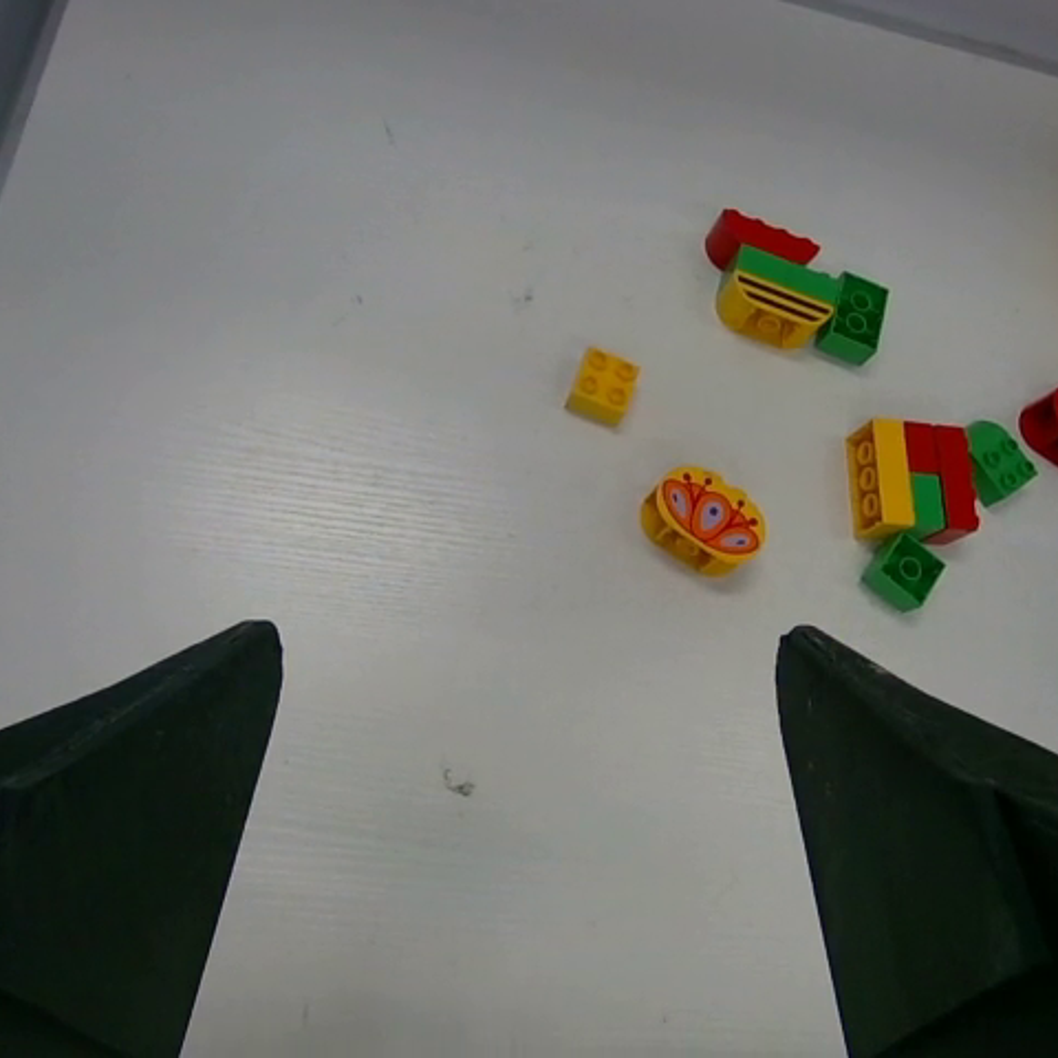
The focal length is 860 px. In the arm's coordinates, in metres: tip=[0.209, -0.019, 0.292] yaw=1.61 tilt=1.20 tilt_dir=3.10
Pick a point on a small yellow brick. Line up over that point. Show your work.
Small yellow brick: at (602, 386)
Going straight down, the gripper lands at: (419, 749)
Gap right in the image ≈ 0.088 m
Gap up in the image ≈ 0.192 m
Image right, in the arm's axes = (cos(yaw), sin(yaw)) = (cos(1.61), sin(1.61)) = (-0.039, 0.999)
Image up, in the arm's axes = (-sin(yaw), cos(yaw)) = (-0.999, -0.039)
Move = gap right × image right + gap up × image up = 0.088 × (-0.039, 0.999) + 0.192 × (-0.999, -0.039) = (-0.195, 0.080) m
Target = tip + move = (0.209, -0.019) + (-0.195, 0.080) = (0.014, 0.061) m
Length of the move = √((-0.195)² + 0.080²) = 0.211 m
Lined up before moving (within 0.02 m)? 0.211 ≥ 0.02, so no
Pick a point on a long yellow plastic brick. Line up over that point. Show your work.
Long yellow plastic brick: at (878, 463)
Going straight down, the gripper lands at: (419, 749)
Gap right in the image ≈ 0.242 m
Gap up in the image ≈ 0.157 m
Image right, in the arm's axes = (cos(yaw), sin(yaw)) = (cos(1.61), sin(1.61)) = (-0.039, 0.999)
Image up, in the arm's axes = (-sin(yaw), cos(yaw)) = (-0.999, -0.039)
Move = gap right × image right + gap up × image up = 0.242 × (-0.039, 0.999) + 0.157 × (-0.999, -0.039) = (-0.166, 0.236) m
Target = tip + move = (0.209, -0.019) + (-0.166, 0.236) = (0.043, 0.217) m
Length of the move = √((-0.166)² + 0.236²) = 0.289 m
Lined up before moving (within 0.02 m)? 0.289 ≥ 0.02, so no
